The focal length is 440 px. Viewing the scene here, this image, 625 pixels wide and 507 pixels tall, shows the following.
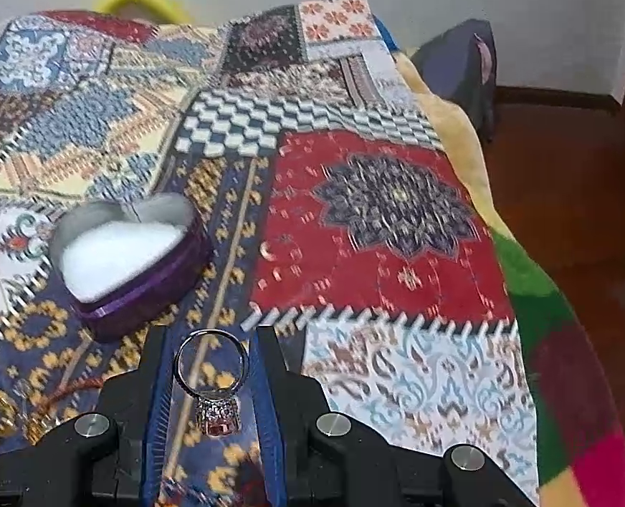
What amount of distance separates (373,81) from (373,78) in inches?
0.43

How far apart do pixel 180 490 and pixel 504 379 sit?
0.541 feet

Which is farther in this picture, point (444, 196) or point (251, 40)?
point (251, 40)

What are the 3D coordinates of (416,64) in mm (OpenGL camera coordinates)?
(376, 619, -1373)

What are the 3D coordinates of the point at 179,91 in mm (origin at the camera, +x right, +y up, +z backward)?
(-130, 166, -415)

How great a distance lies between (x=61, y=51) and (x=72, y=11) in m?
0.19

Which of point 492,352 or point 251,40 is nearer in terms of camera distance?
point 492,352

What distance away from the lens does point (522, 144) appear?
149.2 cm

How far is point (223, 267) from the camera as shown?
0.870ft

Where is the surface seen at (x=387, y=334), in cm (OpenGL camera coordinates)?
(4.0, -4.1, -22.4)

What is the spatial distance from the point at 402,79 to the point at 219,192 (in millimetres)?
374

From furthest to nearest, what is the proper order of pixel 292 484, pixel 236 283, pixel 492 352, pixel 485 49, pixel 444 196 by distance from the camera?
pixel 485 49 > pixel 444 196 > pixel 236 283 > pixel 492 352 > pixel 292 484

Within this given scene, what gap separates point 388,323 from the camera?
0.23 metres

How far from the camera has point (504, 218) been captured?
4.046ft

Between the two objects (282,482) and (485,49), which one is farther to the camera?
(485,49)

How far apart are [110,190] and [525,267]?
31.1 centimetres

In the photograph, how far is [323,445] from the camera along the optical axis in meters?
0.08

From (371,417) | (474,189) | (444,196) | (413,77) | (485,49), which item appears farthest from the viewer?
(485,49)

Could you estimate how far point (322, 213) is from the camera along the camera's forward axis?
29.2 cm

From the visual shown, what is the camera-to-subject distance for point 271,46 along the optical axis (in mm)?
675

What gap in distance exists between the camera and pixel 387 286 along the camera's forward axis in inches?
9.72

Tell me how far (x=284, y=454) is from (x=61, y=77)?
68.0 centimetres

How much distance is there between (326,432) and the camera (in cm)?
7.9
